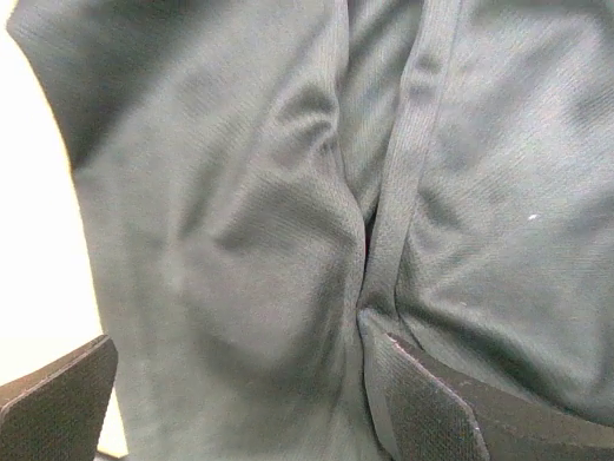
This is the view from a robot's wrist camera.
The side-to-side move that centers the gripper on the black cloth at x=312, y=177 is 2.4 centimetres right.
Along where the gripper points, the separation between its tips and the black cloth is 5.2 centimetres.
